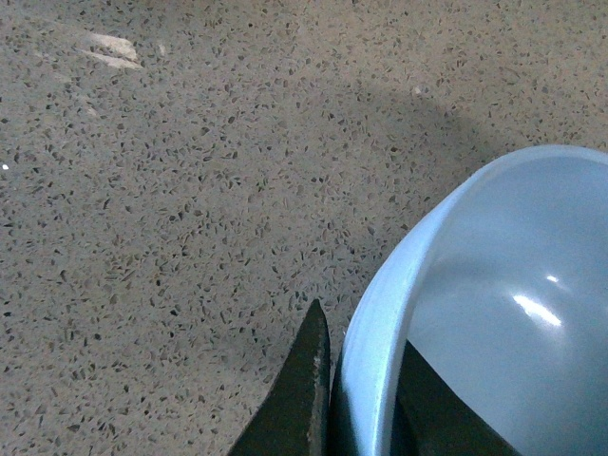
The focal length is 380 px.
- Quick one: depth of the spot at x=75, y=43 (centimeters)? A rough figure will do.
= 14
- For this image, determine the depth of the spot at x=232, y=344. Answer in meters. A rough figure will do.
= 0.13
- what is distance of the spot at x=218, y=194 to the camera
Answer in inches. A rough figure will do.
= 6
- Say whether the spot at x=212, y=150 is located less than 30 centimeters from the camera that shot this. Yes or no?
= yes
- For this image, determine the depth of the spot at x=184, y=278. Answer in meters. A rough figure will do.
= 0.13
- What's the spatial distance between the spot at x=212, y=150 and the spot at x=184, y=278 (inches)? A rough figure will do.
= 2
